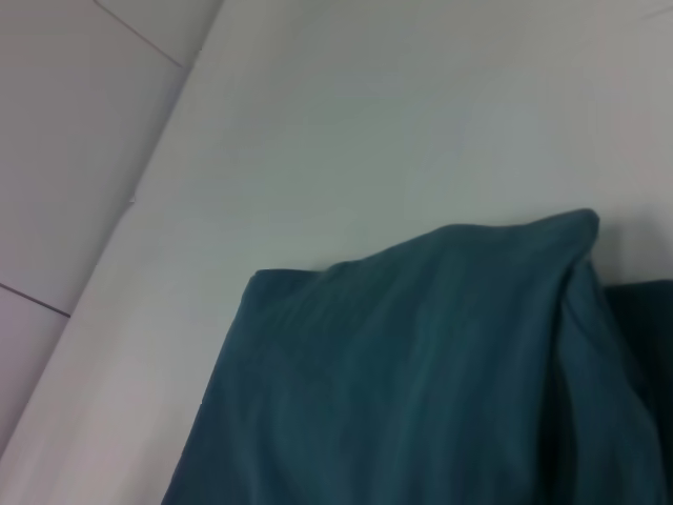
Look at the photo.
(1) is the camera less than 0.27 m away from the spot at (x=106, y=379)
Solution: No
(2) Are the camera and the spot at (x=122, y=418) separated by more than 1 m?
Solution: No
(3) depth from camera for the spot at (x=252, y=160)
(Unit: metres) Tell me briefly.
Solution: Somewhere near 0.614 m.
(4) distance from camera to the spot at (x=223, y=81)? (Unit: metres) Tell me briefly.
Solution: I'd say 0.794 m.
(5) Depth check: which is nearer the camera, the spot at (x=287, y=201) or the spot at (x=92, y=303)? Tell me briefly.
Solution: The spot at (x=287, y=201).
